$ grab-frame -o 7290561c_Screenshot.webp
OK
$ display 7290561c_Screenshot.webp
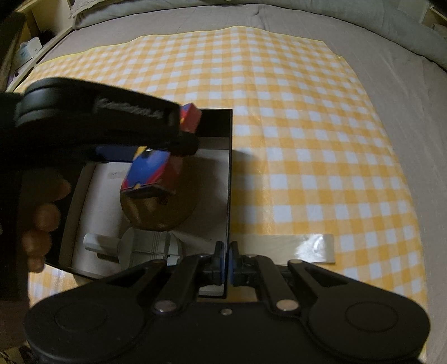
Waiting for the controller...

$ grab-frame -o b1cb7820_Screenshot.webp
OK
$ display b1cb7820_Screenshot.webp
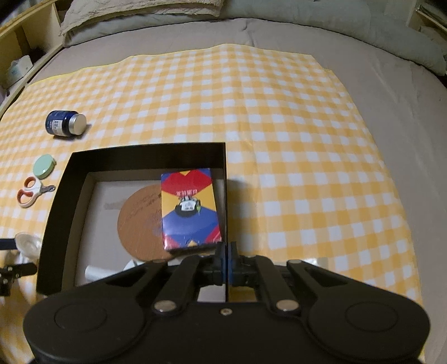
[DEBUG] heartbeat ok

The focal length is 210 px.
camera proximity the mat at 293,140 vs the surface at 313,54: the mat at 293,140
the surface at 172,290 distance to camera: 2.4 inches
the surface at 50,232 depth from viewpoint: 6.5 inches
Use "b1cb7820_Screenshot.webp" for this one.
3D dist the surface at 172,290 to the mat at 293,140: 11.4 inches
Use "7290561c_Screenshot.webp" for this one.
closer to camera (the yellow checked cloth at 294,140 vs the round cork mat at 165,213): the round cork mat
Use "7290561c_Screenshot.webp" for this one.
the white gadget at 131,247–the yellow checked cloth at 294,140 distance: 9.4 inches
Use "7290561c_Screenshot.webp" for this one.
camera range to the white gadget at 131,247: 7.3 inches
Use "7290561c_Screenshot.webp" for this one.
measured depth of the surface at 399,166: 10.1 inches
